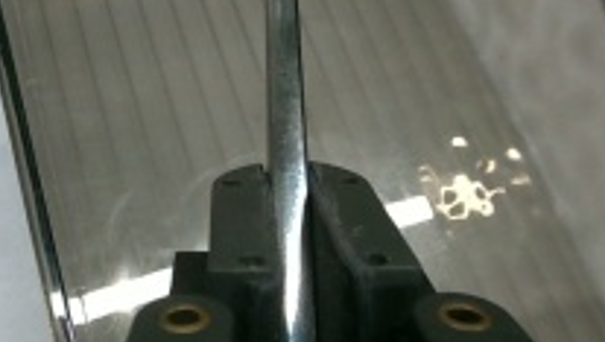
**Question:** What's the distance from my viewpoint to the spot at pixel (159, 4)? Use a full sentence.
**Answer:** Relative to the camera, the spot at pixel (159, 4) sits at a depth of 21 centimeters.

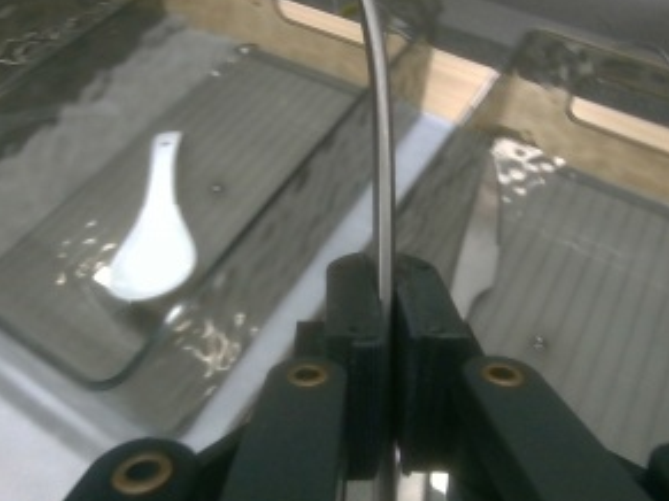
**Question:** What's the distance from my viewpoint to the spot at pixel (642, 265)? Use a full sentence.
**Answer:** Relative to the camera, the spot at pixel (642, 265) sits at a depth of 27 centimeters.

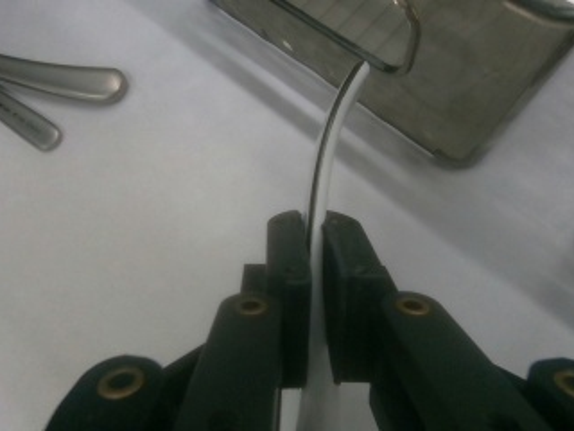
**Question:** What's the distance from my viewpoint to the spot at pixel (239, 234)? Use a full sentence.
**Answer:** Relative to the camera, the spot at pixel (239, 234) sits at a depth of 15 centimeters.

